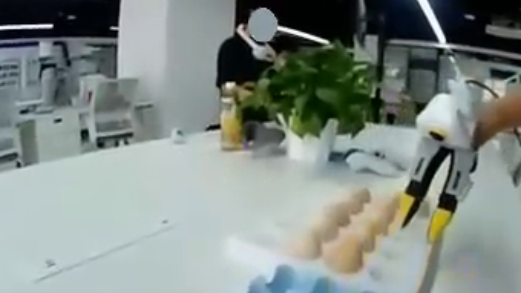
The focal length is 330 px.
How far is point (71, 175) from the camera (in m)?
0.710
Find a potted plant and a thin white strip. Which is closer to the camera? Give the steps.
Potted plant: at (316, 91), depth ≈ 78.2 cm
Thin white strip: at (23, 26), depth ≈ 408.8 cm
Depths: 78.2 < 408.8
Closer to the camera: potted plant
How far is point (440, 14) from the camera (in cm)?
432.2
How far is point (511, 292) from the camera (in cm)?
31.7
